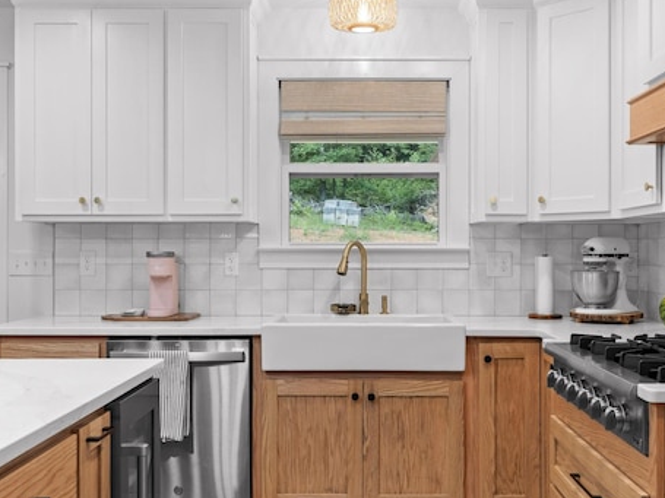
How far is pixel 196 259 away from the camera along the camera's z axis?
3912mm

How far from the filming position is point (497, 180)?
11.8 ft

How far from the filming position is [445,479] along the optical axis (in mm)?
3264

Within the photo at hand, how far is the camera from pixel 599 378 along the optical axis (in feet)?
7.07

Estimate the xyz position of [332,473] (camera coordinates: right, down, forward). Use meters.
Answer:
(0.00, 0.93, 3.27)

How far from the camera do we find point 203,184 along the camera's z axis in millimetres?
3587

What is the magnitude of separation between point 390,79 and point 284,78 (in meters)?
0.52

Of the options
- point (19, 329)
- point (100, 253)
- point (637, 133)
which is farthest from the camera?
point (100, 253)

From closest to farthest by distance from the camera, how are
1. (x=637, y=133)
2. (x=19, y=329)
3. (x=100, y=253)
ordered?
(x=637, y=133), (x=19, y=329), (x=100, y=253)

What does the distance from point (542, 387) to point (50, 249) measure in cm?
246

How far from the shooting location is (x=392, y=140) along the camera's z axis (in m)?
3.94

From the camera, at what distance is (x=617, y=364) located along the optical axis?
7.38 feet

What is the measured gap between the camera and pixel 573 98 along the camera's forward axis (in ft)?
11.0

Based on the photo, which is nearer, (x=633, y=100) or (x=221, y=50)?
(x=633, y=100)

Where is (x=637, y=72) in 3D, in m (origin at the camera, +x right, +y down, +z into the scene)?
(1.08, -0.62, 2.75)

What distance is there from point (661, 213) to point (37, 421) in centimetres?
231

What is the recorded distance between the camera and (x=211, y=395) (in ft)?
10.8

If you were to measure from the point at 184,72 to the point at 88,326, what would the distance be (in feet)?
3.95

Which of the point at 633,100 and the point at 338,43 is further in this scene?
the point at 338,43

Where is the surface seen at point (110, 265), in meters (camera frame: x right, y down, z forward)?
(-1.10, 0.08, 3.95)

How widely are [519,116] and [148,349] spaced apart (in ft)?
6.37

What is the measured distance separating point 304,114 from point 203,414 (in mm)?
1548
